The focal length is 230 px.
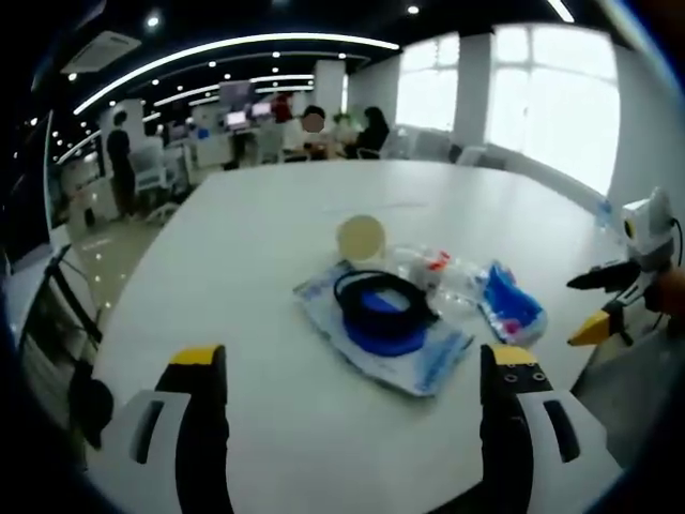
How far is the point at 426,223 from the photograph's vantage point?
1.680ft

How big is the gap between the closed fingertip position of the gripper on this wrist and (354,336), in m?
0.122

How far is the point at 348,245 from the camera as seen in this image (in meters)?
0.320

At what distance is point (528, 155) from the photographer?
5.632ft

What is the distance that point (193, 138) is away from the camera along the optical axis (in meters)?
3.385

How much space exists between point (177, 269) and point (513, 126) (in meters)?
2.944

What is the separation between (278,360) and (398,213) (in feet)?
1.430

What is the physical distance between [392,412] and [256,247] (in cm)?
34.6

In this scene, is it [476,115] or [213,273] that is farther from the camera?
[476,115]

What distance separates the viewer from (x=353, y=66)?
4.402 meters

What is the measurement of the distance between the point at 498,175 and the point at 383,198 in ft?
3.857

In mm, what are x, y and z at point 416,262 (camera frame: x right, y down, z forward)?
(90, 16, 305)

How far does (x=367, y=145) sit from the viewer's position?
97.52 inches

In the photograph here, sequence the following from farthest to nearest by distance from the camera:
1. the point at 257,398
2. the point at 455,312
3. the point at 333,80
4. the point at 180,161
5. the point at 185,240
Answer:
the point at 333,80 > the point at 180,161 > the point at 185,240 > the point at 455,312 > the point at 257,398

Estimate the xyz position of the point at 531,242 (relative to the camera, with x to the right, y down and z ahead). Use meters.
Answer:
(0.483, -0.023, 0.469)

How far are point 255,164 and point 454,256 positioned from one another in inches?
118.08

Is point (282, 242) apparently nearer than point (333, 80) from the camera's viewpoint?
Yes

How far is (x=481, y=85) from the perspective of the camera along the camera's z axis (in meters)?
1.933

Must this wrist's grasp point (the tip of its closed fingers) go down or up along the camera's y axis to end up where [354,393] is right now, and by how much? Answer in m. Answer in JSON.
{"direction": "down", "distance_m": 0.088}

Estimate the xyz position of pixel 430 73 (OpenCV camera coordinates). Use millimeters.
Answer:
(1280, -2859, 2664)

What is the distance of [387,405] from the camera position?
7.04 inches

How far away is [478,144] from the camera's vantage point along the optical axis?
231.3 cm

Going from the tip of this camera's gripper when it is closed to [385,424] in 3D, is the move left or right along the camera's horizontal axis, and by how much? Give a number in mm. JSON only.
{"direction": "right", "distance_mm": 34}

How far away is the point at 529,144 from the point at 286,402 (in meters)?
2.765

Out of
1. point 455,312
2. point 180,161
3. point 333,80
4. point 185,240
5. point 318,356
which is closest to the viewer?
point 318,356

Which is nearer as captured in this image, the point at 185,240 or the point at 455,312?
the point at 455,312

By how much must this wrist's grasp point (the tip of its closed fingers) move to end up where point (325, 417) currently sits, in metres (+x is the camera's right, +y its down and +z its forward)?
(-0.021, 0.102, 0.043)
